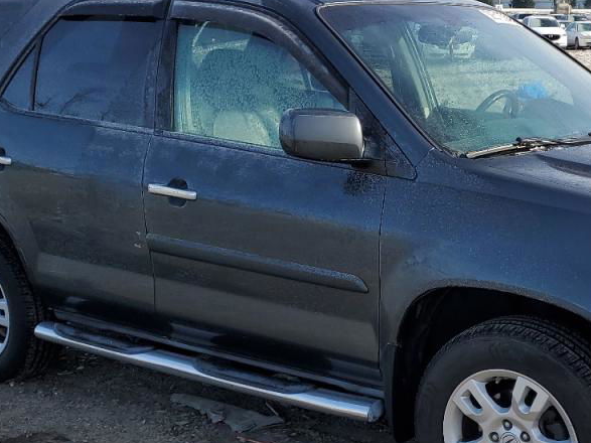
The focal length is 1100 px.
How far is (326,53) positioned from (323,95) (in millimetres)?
157

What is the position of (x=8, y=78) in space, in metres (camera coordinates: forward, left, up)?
(5.42, 1.34, 0.67)

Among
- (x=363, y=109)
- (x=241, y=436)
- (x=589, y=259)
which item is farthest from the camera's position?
(x=241, y=436)

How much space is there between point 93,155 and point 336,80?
1255mm

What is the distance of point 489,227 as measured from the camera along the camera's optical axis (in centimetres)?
366

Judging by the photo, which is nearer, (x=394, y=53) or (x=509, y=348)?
(x=509, y=348)

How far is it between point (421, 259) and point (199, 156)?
3.76ft

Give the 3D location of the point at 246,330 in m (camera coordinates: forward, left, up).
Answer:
(4.45, 0.20, -0.44)

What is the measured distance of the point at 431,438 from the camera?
3.84 meters

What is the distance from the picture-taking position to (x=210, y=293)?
14.8 feet

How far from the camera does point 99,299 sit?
5.02m

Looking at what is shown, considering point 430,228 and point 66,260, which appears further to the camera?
point 66,260

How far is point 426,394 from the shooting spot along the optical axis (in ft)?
12.5

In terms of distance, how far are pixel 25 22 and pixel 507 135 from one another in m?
2.50

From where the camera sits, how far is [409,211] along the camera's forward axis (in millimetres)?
3862

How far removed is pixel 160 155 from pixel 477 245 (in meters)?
1.55

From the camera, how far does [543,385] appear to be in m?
3.49

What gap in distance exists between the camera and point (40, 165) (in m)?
5.09

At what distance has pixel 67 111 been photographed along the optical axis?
510 cm

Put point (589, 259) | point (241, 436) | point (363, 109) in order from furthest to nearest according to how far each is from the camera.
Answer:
point (241, 436)
point (363, 109)
point (589, 259)

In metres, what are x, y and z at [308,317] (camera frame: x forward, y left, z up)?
(4.20, -0.05, -0.37)

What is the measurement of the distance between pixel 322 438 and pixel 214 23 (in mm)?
1811
